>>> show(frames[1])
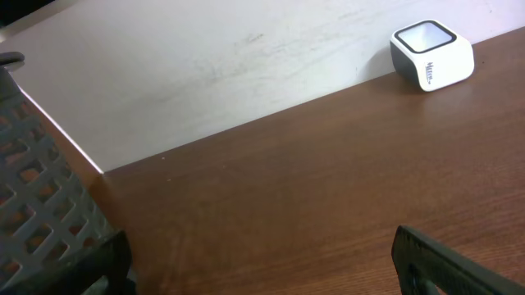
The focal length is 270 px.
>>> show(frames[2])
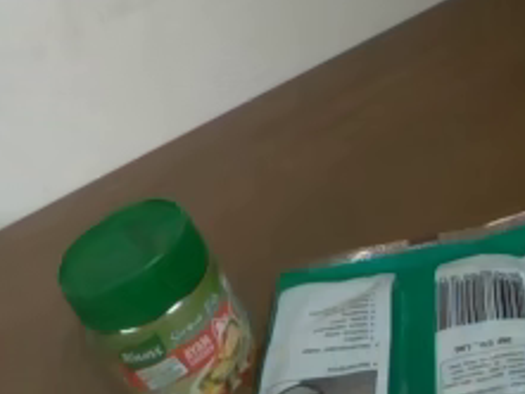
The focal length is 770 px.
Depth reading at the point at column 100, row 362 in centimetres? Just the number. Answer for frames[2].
43.4

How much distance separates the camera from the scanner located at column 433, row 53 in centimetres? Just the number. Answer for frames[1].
43.9

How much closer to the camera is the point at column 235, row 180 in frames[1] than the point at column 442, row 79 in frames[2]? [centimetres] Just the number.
8.0

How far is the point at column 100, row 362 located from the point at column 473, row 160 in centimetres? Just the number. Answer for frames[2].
24.0

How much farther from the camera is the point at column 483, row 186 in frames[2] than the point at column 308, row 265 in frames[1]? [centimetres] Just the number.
14.7

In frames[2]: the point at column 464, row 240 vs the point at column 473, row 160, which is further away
point at column 473, row 160

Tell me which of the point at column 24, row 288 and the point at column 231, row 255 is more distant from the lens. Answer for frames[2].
point at column 24, row 288

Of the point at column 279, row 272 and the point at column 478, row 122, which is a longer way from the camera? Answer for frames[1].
point at column 478, row 122

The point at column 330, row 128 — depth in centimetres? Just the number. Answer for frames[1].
48.6

